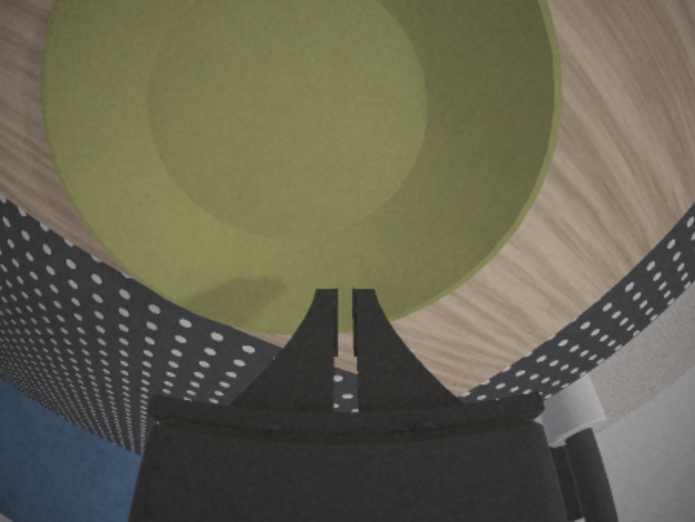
- point (x=223, y=255) depth from viewpoint: 13 centimeters.
- distance from camera to point (x=691, y=301): 121 centimeters.
- d(the plate seen at (x=300, y=88), point (x=413, y=73)): 4 centimeters.
- range to the plate seen at (x=300, y=88): 9 centimeters.
- point (x=413, y=73) z-depth: 9 centimeters.
- d(point (x=243, y=334), point (x=522, y=355)): 19 centimeters.
